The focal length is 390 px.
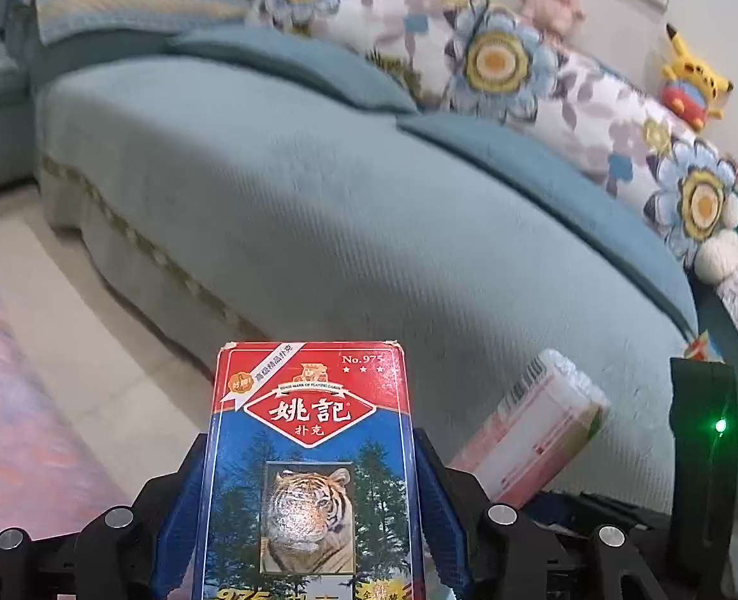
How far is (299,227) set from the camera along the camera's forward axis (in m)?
0.406

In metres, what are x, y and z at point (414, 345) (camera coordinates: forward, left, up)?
(0.398, -0.047, -0.046)

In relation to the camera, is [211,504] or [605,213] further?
[605,213]

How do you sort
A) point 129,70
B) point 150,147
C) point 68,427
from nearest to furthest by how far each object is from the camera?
point 68,427 < point 150,147 < point 129,70

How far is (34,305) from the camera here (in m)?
0.587

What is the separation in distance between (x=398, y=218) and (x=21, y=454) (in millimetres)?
384

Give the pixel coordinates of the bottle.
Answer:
[530,437]

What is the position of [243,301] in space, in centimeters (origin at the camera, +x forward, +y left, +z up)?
(49.0, 16.1, -0.1)

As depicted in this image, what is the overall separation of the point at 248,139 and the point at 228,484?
458 millimetres

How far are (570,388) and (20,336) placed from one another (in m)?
0.833

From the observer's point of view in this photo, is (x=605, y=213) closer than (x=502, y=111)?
Yes

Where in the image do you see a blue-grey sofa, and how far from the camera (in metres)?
[377,189], 0.446 metres

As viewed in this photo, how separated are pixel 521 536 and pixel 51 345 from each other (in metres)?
0.784

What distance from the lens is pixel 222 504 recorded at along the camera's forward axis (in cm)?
8.5

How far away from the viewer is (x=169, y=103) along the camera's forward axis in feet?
1.637

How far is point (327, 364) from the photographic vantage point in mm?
119

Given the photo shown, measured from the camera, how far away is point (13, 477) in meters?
0.098

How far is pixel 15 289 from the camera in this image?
590mm

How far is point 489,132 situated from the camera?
26.76 inches

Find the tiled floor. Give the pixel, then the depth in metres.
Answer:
(109,354), 0.595 metres
